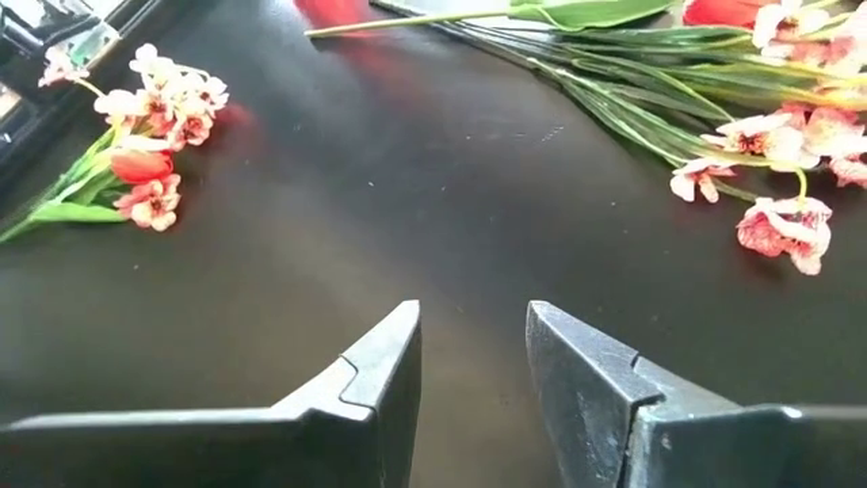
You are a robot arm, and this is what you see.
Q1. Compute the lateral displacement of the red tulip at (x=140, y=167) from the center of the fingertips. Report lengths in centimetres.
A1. 24.8 centimetres to the left

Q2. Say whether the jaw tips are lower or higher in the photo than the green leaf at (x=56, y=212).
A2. lower

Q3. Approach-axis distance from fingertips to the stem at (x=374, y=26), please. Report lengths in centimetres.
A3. 30.3 centimetres

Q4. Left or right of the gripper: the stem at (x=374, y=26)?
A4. left

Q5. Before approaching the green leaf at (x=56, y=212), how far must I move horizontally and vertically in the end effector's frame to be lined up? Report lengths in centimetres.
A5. 33.7 centimetres to the left / 4.8 centimetres down

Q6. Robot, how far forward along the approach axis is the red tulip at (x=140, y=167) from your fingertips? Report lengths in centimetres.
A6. 24.4 centimetres

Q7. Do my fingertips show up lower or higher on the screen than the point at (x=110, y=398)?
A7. higher

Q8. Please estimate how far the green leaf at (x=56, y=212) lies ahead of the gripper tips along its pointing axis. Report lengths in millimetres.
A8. 256 millimetres

